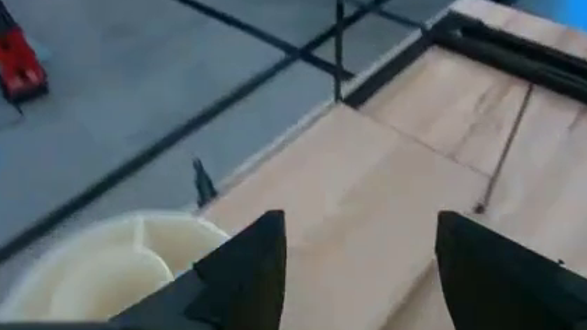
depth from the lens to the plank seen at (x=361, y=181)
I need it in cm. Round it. 50
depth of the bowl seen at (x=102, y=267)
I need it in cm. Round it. 32
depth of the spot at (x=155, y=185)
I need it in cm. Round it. 169
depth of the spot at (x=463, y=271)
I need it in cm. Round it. 9
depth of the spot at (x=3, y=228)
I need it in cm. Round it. 163
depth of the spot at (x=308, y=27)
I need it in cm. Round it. 234
